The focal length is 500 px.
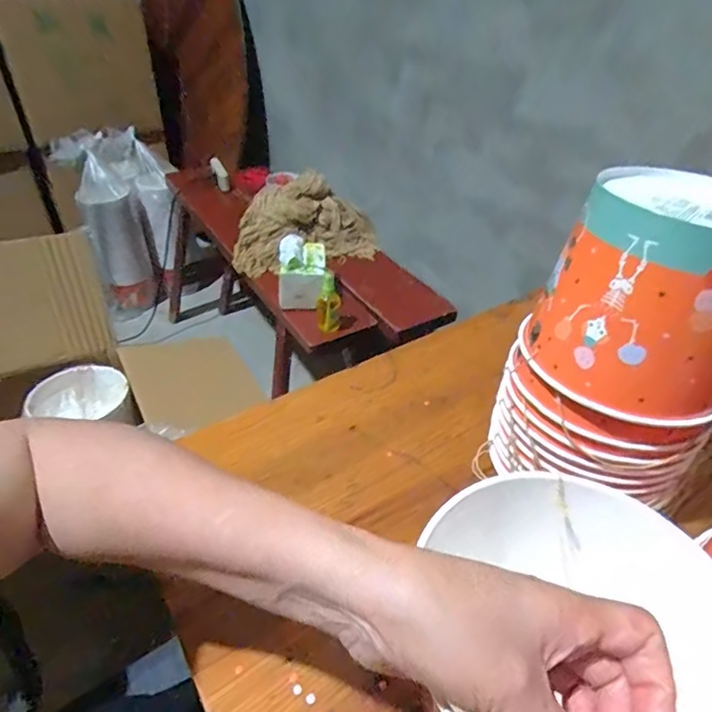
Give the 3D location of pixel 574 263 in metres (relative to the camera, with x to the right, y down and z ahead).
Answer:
(0.156, -0.066, 0.358)

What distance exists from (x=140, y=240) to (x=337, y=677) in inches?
64.35

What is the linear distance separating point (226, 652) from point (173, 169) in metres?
1.569

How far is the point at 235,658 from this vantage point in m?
0.353

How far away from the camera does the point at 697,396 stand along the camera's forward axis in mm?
342

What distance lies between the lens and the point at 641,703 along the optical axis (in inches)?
7.76

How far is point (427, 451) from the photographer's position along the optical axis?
499mm

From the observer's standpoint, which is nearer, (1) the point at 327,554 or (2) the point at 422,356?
(1) the point at 327,554

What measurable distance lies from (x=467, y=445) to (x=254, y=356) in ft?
5.041

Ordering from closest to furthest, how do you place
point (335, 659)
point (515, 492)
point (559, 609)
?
1. point (559, 609)
2. point (515, 492)
3. point (335, 659)

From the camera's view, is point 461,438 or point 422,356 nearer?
point 461,438

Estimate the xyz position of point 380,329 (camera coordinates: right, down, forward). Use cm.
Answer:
(5.0, -5.4, 102.0)

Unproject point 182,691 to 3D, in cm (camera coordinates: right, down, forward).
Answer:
(-17.3, 33.5, 50.0)

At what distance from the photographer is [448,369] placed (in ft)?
1.962

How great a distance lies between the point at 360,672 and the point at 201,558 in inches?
7.11

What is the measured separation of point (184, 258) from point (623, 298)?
1.562m

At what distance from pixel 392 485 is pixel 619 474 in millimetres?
190

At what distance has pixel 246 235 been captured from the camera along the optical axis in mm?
1151

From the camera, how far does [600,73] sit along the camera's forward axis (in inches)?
33.23

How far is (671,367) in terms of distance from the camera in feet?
1.090

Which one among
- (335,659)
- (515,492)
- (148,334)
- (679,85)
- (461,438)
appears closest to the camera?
(515,492)

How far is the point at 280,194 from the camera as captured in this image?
3.863 feet

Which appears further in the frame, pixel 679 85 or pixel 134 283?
pixel 134 283
